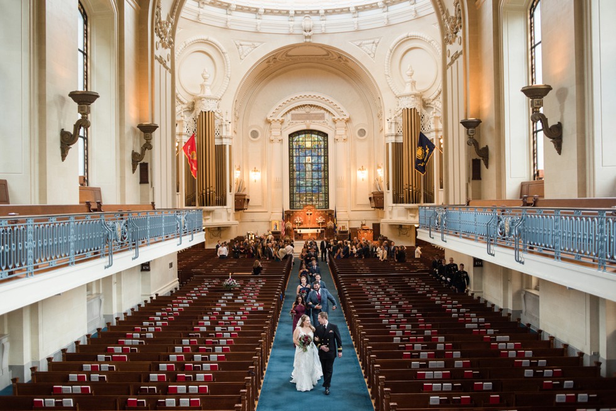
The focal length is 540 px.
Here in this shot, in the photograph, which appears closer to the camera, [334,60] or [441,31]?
[441,31]

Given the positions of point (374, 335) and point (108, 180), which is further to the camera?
point (108, 180)

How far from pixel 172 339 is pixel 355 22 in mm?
26759

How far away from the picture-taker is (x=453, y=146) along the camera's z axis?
63.2 ft

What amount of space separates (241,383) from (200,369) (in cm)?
142

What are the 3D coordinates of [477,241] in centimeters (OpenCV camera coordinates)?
(390, 83, 1251)

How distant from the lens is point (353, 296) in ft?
53.6

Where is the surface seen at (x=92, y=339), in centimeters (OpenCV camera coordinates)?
(-457, 284, 1154)

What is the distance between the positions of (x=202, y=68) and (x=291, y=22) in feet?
20.2

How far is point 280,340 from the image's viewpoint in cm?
1419

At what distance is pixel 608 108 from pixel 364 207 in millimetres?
26999

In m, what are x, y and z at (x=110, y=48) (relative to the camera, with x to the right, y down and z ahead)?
(-5.91, -4.69, 16.27)

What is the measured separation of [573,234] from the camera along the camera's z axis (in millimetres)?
8180

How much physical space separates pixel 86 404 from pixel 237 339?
3.99m

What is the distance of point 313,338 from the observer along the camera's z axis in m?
9.78

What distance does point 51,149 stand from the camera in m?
11.6

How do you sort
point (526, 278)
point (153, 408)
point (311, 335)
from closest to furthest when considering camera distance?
point (153, 408) → point (311, 335) → point (526, 278)

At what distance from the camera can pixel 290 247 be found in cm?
2738

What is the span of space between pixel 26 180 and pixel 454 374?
29.8 ft

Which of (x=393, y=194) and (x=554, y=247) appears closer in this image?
(x=554, y=247)

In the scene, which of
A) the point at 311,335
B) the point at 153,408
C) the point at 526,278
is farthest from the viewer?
the point at 526,278

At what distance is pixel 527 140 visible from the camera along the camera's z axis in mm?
15664

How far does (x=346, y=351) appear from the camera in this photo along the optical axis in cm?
1291
